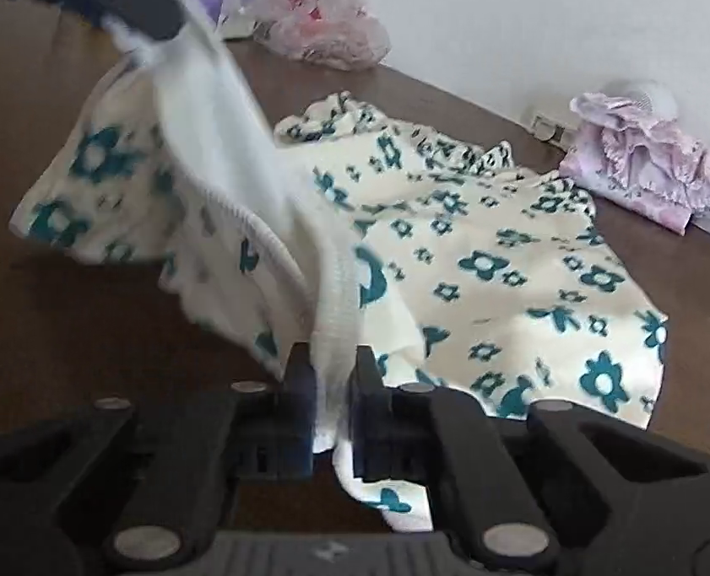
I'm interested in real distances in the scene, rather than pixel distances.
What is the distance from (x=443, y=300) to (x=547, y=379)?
76 mm

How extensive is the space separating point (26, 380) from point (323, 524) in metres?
0.120

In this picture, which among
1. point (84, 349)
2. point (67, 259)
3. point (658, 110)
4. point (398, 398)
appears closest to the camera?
point (398, 398)

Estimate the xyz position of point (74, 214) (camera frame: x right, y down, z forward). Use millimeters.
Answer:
(-122, -30, 256)

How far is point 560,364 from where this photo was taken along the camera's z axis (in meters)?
0.278

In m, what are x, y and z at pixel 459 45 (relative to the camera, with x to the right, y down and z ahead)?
(0.161, -0.363, 0.898)

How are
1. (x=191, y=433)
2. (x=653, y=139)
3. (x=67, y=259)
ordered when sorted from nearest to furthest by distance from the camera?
1. (x=191, y=433)
2. (x=67, y=259)
3. (x=653, y=139)

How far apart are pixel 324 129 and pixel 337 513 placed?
0.325m

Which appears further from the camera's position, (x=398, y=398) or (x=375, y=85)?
(x=375, y=85)

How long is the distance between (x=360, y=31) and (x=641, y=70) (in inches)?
15.65

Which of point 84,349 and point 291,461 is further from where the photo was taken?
point 84,349

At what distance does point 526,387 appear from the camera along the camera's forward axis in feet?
0.852

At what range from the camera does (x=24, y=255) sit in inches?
10.86

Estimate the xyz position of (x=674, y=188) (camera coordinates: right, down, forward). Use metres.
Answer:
(0.338, -0.096, 0.599)

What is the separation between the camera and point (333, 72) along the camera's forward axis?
0.807 meters

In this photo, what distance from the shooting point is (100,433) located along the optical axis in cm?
7.8

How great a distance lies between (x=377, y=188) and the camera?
0.429 metres

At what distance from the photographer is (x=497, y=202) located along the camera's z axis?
45.3cm

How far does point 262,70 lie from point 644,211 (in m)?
0.466

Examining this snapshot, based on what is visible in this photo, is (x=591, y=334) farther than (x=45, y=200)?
Yes

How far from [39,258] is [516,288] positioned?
24.5cm

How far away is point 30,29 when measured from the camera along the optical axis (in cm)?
63.3

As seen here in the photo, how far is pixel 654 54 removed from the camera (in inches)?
28.35
